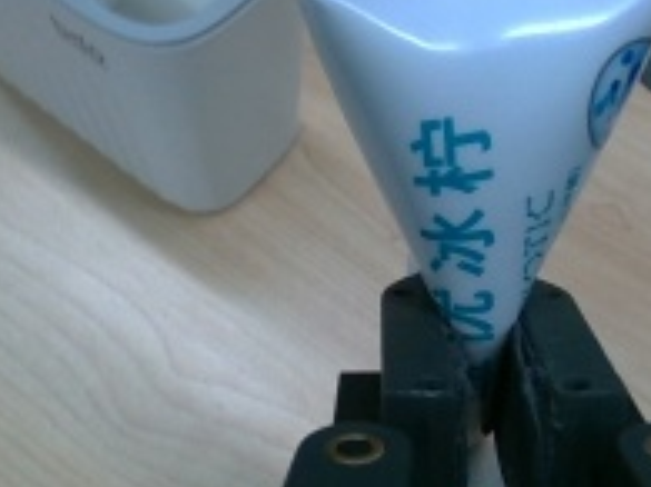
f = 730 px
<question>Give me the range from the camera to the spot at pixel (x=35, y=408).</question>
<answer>Looks like 27.3 cm.</answer>
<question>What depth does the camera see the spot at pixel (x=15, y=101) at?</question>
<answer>Looks like 32.8 cm.</answer>
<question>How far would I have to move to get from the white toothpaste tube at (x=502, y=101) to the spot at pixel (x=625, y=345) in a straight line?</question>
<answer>That's roughly 25.0 cm.</answer>
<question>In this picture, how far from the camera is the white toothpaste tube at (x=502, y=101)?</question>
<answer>Looks like 7.1 cm.</answer>
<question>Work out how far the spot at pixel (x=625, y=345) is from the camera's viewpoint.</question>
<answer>Its depth is about 28.9 cm.</answer>
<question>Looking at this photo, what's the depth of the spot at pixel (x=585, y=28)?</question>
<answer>Roughly 6.9 cm from the viewpoint.</answer>
